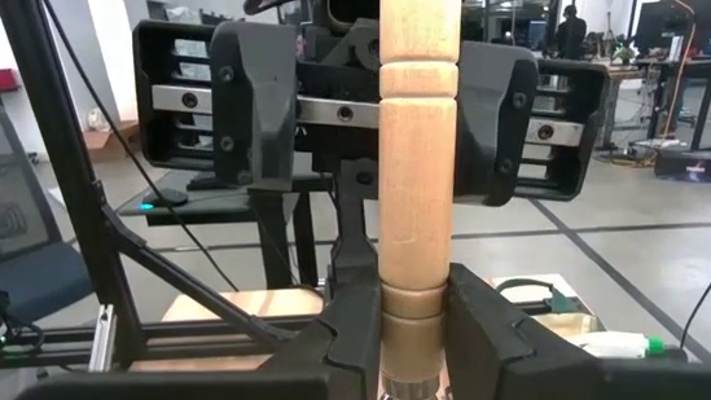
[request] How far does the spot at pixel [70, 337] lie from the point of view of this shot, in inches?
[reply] 27.9 in.
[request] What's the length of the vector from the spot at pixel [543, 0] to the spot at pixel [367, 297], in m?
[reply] 6.348 m.
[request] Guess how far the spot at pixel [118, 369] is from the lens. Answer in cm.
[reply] 64.7 cm.
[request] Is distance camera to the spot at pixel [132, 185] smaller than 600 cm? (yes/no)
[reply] Yes.
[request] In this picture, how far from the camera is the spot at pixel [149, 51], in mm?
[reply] 167 mm.
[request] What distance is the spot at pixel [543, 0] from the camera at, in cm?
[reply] 535.7 cm.
